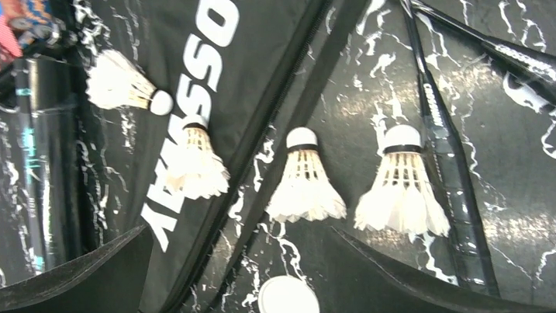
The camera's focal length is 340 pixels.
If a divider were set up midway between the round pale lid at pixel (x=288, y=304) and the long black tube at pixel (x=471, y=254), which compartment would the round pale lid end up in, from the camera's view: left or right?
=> left
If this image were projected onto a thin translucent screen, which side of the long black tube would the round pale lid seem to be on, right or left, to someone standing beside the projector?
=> left
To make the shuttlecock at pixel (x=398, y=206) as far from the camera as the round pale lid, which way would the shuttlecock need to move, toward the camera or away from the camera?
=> away from the camera
